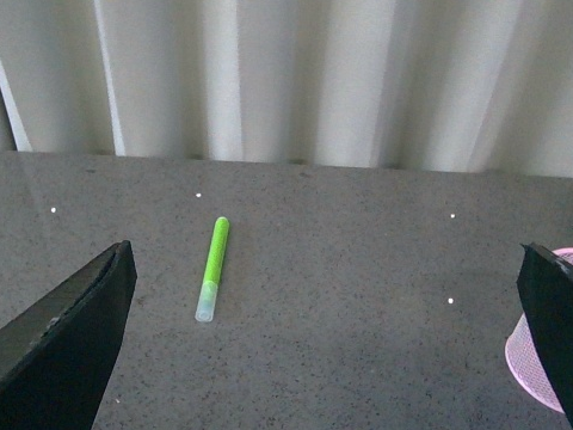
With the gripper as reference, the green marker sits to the left.
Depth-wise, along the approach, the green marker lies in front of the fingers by 23.4 cm.
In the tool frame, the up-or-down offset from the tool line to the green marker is 26.1 cm down.
